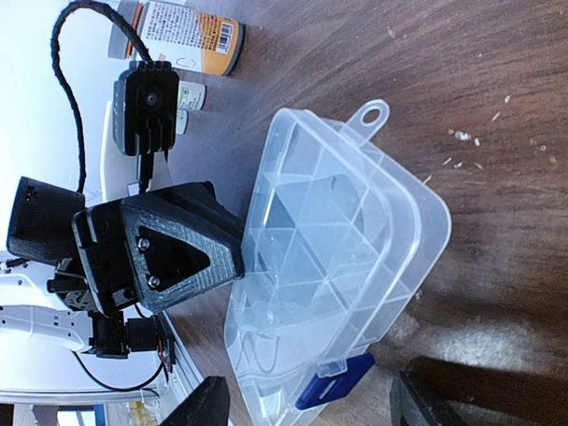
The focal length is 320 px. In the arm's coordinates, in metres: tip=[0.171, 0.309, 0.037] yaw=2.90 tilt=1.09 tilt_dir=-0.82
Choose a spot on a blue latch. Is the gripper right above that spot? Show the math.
Blue latch: at (332, 381)
Spot straight below the gripper: (313, 390)
Error right in the image ≈ 0.003 m
Error up in the image ≈ 0.003 m
Image right, in the arm's axes = (cos(yaw), sin(yaw)) = (cos(2.90), sin(2.90)) = (-0.971, 0.239)
Image up, in the arm's axes = (-sin(yaw), cos(yaw)) = (-0.239, -0.971)
Move = error right × image right + error up × image up = 0.003 × (-0.971, 0.239) + 0.003 × (-0.239, -0.971) = (-0.004, -0.002) m
Goal = tip + move = (0.171, 0.309) + (-0.004, -0.002) = (0.167, 0.307) m
Length of the move = √((-0.004)² + (-0.002)²) = 0.004 m
Lined up (within 0.02 m)? 0.004 < 0.02, so yes
